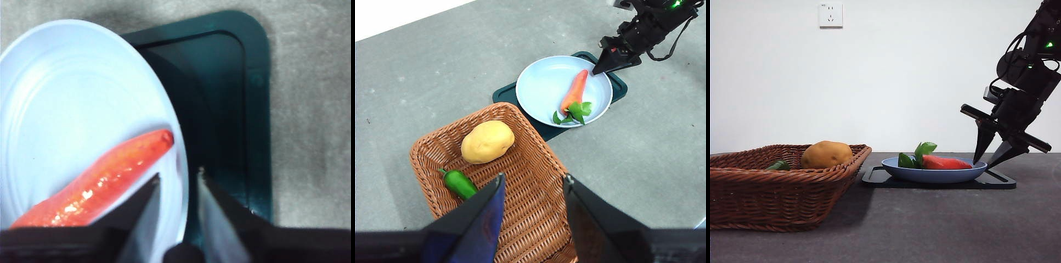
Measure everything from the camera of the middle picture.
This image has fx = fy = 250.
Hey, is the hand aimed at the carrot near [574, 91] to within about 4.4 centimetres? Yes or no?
No.
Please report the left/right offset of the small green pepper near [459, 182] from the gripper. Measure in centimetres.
That's 12.0 centimetres to the left.
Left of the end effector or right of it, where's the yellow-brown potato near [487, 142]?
My answer: left.
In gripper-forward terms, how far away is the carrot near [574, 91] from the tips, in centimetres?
Approx. 40.0 centimetres.
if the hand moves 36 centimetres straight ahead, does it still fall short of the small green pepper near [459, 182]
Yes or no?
No.
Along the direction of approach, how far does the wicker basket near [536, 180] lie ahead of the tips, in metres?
Close to 0.271 metres.
